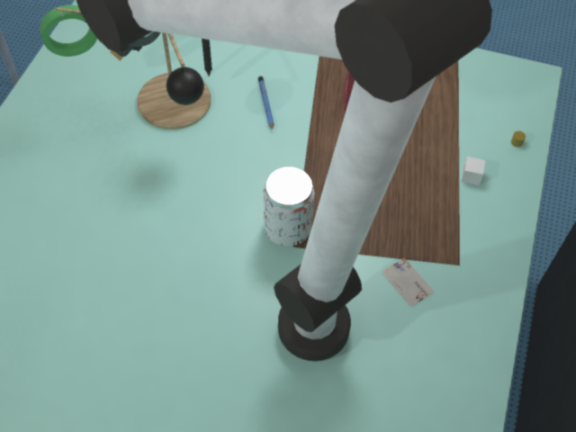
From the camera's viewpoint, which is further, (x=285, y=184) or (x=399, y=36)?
(x=285, y=184)

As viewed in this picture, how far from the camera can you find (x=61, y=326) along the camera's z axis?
52.64 inches

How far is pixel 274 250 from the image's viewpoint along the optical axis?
4.690 ft

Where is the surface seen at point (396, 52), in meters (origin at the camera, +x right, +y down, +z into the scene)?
(0.090, -0.136, 0.645)

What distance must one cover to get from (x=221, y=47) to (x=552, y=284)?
116.9cm

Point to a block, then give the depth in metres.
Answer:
(472, 170), 1.496 metres

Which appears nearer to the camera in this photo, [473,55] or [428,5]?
[428,5]

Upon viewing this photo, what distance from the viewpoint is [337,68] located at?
1688 mm

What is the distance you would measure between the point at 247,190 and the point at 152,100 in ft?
0.973

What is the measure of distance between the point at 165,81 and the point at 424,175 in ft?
1.892

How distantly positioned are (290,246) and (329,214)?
1.574ft

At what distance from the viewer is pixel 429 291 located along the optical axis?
138.7 centimetres

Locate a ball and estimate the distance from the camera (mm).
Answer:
(184, 85), 1367 mm

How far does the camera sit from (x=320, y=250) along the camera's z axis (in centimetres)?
103.7

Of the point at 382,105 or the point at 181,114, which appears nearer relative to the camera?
the point at 382,105

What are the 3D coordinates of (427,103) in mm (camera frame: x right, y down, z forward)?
(295, -236, 1636)

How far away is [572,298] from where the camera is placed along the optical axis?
1.912 m

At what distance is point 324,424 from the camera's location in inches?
49.20

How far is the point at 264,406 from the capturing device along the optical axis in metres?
1.265
